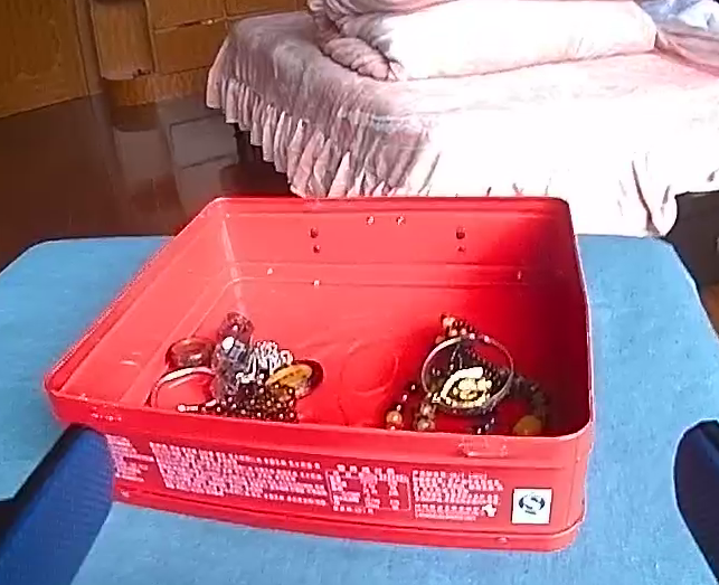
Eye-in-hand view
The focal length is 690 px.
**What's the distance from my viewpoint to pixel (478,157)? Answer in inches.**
Roughly 40.0 in.

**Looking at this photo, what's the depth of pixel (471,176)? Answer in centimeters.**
Roughly 102.3 cm.

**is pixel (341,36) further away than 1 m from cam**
Yes.

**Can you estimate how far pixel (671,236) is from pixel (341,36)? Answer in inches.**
Roughly 31.1 in.

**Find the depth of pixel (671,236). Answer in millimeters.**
Roughly 1193 mm.

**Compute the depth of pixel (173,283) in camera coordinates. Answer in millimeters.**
Roughly 421 mm.

